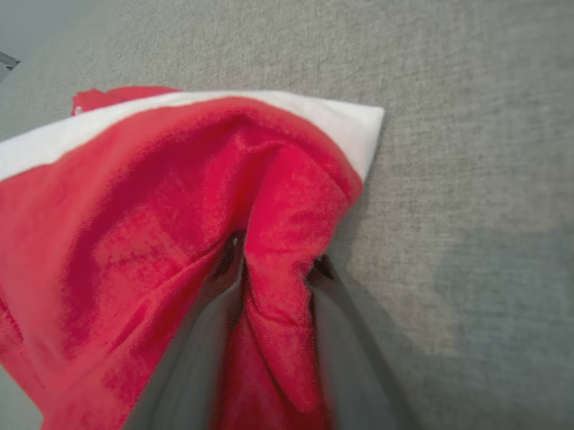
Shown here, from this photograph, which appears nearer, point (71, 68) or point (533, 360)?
point (533, 360)

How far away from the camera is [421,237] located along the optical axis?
0.083 m

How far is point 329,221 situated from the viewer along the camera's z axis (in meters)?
0.080

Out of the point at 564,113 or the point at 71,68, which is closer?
the point at 564,113

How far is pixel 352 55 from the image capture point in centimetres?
10.2

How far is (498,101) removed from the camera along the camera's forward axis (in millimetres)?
82

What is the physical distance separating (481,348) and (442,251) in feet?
0.080

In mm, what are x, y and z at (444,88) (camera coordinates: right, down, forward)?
(45, -36, 88)

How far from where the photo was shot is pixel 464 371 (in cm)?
7.4

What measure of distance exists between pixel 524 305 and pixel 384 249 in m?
0.033

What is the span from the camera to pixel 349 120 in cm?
8.7

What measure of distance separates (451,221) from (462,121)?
1.10 inches

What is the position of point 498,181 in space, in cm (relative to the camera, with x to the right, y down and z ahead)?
(5.3, -0.9, 7.8)

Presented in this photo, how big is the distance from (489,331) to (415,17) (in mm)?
94

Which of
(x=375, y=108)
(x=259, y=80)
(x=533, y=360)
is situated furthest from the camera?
(x=259, y=80)

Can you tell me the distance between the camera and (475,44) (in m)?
0.087

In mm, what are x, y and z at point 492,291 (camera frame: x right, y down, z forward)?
(50, 18, 75)

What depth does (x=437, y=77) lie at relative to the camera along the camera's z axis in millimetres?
89

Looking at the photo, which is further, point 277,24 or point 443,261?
point 277,24

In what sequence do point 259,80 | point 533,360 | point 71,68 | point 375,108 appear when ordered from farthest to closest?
1. point 71,68
2. point 259,80
3. point 375,108
4. point 533,360

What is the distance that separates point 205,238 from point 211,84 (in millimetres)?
76

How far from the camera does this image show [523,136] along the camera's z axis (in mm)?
78

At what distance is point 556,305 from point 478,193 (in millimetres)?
30
